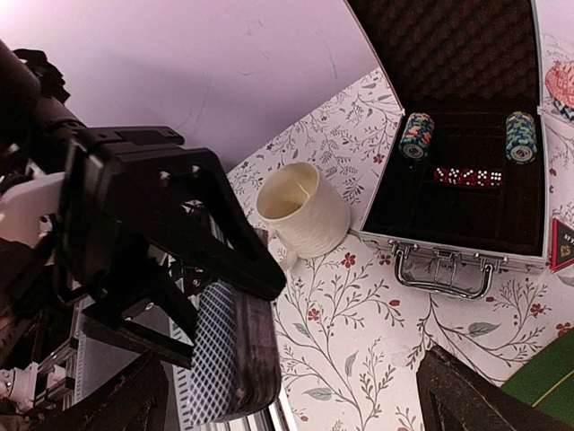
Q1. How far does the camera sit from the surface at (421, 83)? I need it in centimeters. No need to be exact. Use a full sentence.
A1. The z-distance from the camera to the surface at (421, 83) is 36 cm.

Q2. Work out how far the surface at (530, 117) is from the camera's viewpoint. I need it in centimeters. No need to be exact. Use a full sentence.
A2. From the viewpoint of this photo, the surface at (530, 117) is 27 cm away.

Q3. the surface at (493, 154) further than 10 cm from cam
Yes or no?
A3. yes

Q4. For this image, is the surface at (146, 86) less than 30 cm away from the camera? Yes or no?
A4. no

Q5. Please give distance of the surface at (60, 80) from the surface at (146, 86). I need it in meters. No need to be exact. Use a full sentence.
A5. The surface at (60, 80) and the surface at (146, 86) sit about 0.41 m from each other.

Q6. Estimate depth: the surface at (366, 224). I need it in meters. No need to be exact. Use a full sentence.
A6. Looking through the camera, the surface at (366, 224) is about 0.34 m away.

